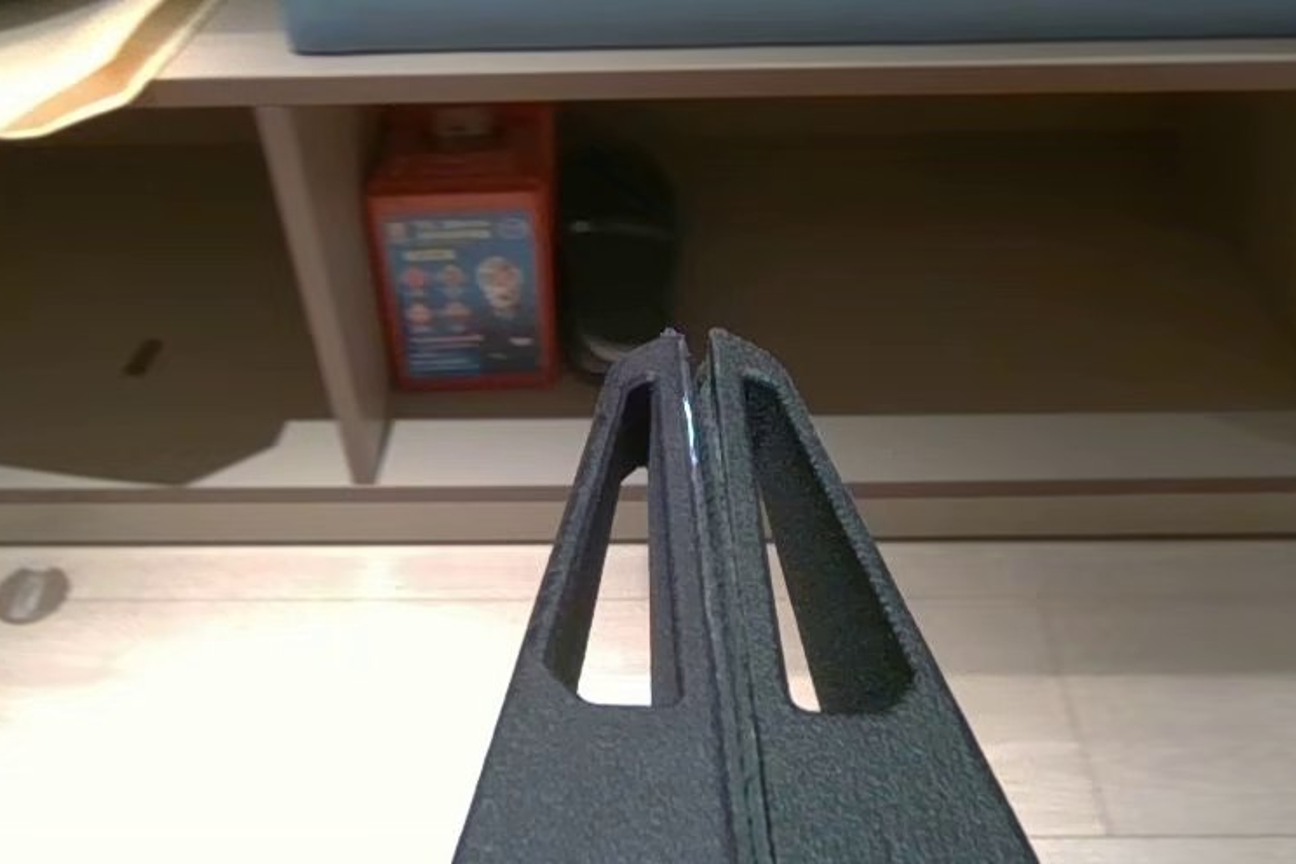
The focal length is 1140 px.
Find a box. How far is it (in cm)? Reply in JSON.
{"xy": [462, 166], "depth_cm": 86.5}
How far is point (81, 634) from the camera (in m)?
0.90
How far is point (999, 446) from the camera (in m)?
0.91
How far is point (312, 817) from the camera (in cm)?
79.5
